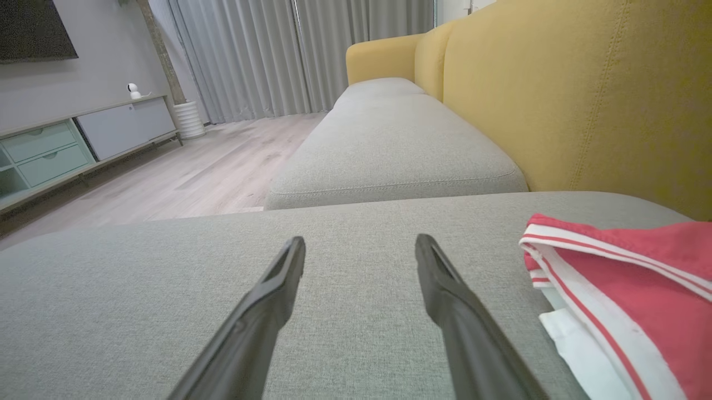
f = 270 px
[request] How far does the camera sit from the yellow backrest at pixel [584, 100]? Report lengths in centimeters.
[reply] 41.2
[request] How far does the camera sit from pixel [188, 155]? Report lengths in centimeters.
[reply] 237.2
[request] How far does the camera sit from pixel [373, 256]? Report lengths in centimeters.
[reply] 27.0
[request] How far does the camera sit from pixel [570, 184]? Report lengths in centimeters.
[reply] 47.5
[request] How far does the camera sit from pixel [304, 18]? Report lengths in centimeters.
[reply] 298.1
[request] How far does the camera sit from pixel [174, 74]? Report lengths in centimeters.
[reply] 277.9
